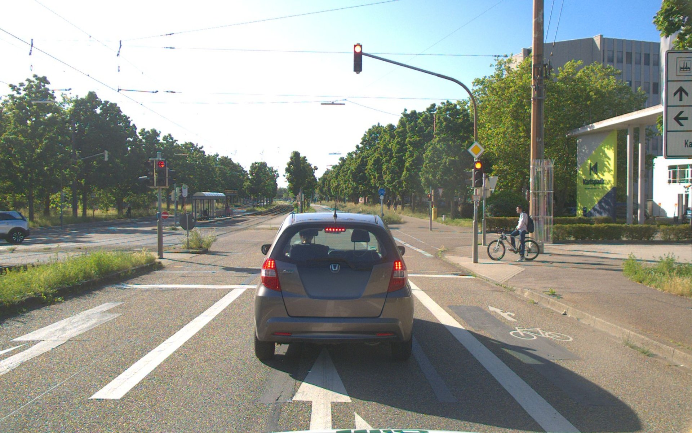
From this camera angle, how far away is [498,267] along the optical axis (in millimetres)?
17191

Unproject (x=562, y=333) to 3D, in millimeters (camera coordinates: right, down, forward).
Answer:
(2838, 1550, 7843)

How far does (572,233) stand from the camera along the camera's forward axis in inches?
1245

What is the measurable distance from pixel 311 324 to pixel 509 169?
51.8 metres

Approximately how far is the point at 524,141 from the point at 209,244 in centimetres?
4027

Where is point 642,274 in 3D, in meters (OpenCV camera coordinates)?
(6.64, 1.34, 13.29)

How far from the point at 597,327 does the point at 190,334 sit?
5642mm

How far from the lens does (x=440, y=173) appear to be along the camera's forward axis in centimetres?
5255

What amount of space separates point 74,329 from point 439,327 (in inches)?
190

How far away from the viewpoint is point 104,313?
8.74 metres

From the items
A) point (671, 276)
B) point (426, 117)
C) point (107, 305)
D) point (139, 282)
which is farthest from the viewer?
point (426, 117)

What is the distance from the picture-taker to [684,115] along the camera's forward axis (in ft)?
33.6

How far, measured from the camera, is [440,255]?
22007 mm

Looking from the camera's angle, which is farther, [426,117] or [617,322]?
[426,117]

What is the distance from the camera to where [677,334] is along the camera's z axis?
7.22 metres

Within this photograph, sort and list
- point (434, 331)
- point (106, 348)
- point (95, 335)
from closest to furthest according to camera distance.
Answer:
point (106, 348), point (95, 335), point (434, 331)

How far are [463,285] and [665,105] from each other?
17.2 ft

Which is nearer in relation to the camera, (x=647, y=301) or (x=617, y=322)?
(x=617, y=322)

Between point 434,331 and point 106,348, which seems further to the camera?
point 434,331

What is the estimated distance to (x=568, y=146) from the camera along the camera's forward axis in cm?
5744

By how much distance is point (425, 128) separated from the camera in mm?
67722

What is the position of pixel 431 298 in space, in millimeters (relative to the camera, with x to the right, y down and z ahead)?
(1493, 1518, 10881)

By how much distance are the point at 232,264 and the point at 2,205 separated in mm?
45078
